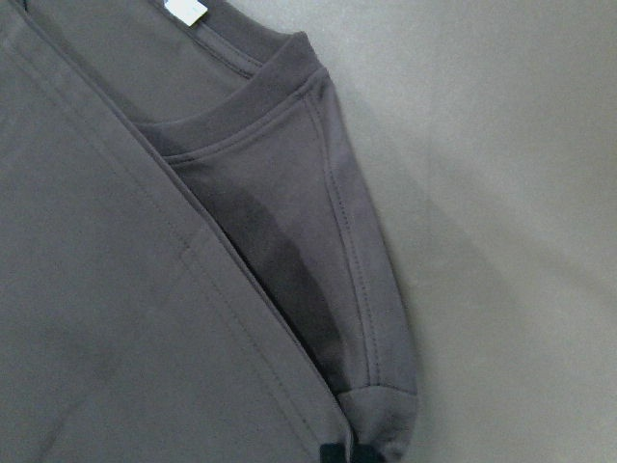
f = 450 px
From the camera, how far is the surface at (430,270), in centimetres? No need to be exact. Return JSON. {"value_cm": 19}
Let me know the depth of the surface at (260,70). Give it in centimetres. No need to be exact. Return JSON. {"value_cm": 21}
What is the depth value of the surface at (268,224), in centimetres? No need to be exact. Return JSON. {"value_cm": 21}
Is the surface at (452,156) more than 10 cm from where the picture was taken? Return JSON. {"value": true}
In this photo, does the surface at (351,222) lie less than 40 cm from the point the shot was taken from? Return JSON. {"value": true}
